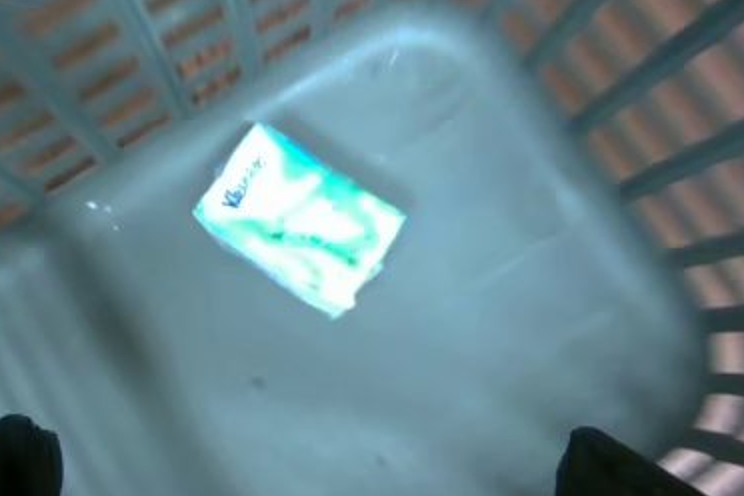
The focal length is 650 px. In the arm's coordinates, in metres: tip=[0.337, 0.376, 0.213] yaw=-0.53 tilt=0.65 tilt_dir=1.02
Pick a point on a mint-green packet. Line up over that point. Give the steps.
Mint-green packet: at (285, 213)
Where the gripper would land: (293, 389)
Gap right in the image ~ -0.004 m
Gap up in the image ~ 0.073 m
Image right, in the arm's axes = (cos(yaw), sin(yaw)) = (cos(-0.53), sin(-0.53)) = (0.863, -0.506)
Image up, in the arm's axes = (-sin(yaw), cos(yaw)) = (0.506, 0.863)
Move = gap right * image right + gap up * image up = -0.004 * (0.863, -0.506) + 0.073 * (0.506, 0.863) = (0.033, 0.065) m
New position = tip + move = (0.337, 0.376) + (0.033, 0.065) = (0.370, 0.441) m
Distance to move = sqrt(0.033**2 + 0.065**2) = 0.073 m
Lined up already (within 0.02 m)? 0.073 >= 0.02, so no
